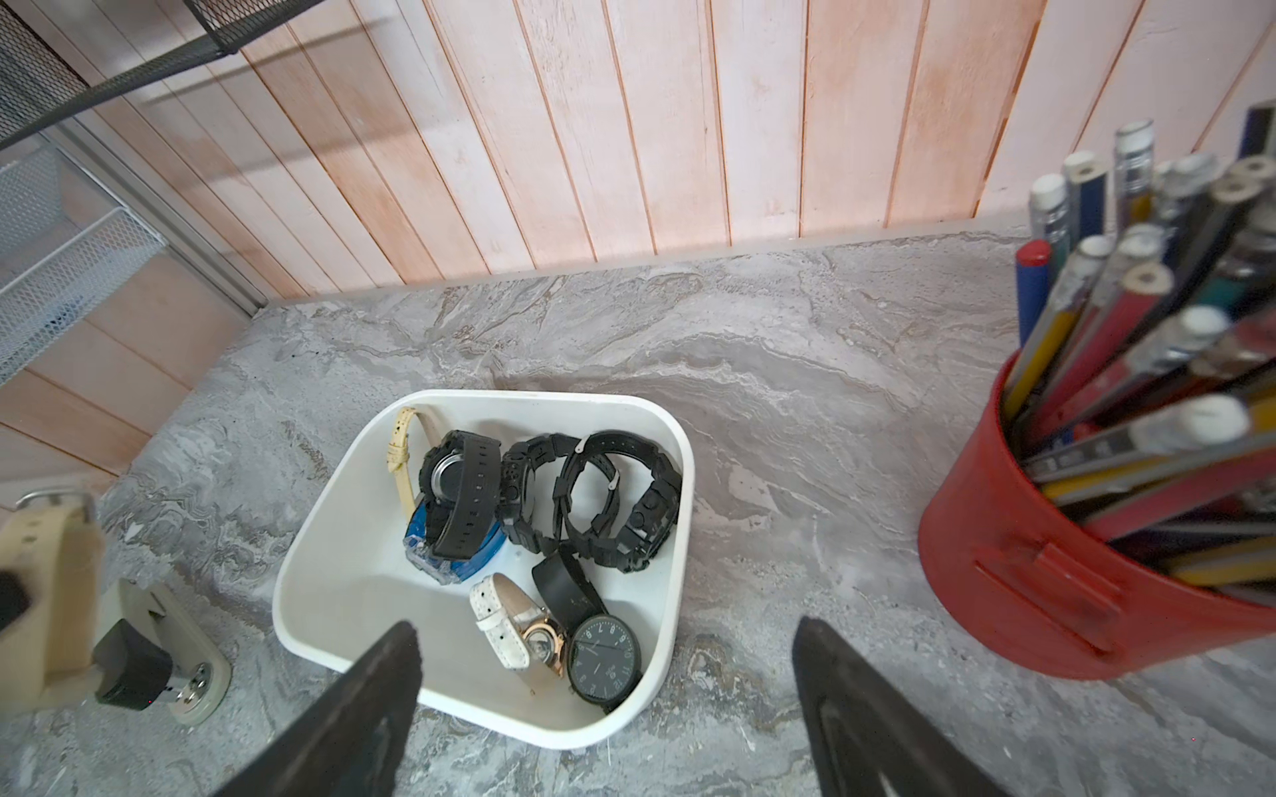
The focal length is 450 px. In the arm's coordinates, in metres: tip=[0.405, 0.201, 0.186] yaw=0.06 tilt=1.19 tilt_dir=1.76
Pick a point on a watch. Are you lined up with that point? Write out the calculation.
Watch: pixel (622, 552)
Spot straight below the gripper: (721, 738)
Gap right in the image ≈ -0.035 m
Gap up in the image ≈ 0.072 m
Image right, in the arm's axes = (cos(yaw), sin(yaw)) = (cos(0.06), sin(0.06)) = (0.998, 0.060)
Image up, in the arm's axes = (-sin(yaw), cos(yaw)) = (-0.060, 0.998)
Move = gap right × image right + gap up × image up = -0.035 × (0.998, 0.060) + 0.072 × (-0.060, 0.998) = (-0.039, 0.070) m
Target = tip + move = (0.405, 0.201) + (-0.039, 0.070) = (0.366, 0.271) m
Distance to move = √((-0.039)² + 0.070²) = 0.080 m
Lined up (within 0.02 m)? 0.080 ≥ 0.02, so no
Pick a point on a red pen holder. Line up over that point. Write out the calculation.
Red pen holder: pixel (1061, 604)
Spot straight below the gripper: (721, 738)
Gap right in the image ≈ 0.129 m
Gap up in the image ≈ 0.026 m
Image right, in the arm's axes = (cos(yaw), sin(yaw)) = (cos(0.06), sin(0.06)) = (0.998, 0.060)
Image up, in the arm's axes = (-sin(yaw), cos(yaw)) = (-0.060, 0.998)
Move = gap right × image right + gap up × image up = 0.129 × (0.998, 0.060) + 0.026 × (-0.060, 0.998) = (0.127, 0.034) m
Target = tip + move = (0.405, 0.201) + (0.127, 0.034) = (0.532, 0.235) m
Distance to move = √(0.127² + 0.034²) = 0.131 m
Lined up already (within 0.02 m)? 0.131 ≥ 0.02, so no
